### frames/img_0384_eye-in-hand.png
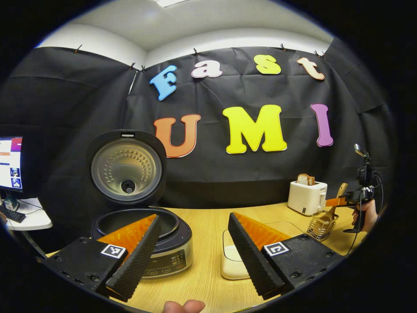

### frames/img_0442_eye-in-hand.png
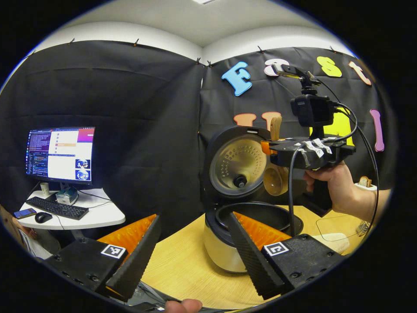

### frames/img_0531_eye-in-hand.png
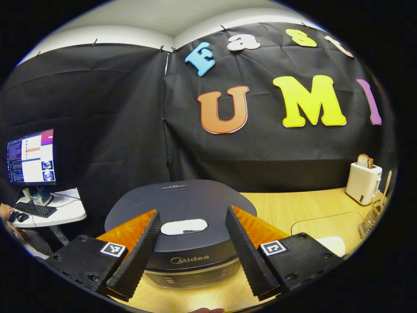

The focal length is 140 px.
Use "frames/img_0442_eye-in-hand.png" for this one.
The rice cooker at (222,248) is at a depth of 8.7 inches.
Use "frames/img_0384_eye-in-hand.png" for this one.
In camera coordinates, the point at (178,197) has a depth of 28.3 inches.
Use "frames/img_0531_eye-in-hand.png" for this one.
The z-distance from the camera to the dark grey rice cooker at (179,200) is 7.6 inches.
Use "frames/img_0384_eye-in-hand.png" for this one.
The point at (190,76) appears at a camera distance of 31.0 inches.
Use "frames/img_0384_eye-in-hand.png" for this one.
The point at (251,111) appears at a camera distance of 26.0 inches.
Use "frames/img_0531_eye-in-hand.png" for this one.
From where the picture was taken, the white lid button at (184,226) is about 5.1 inches away.
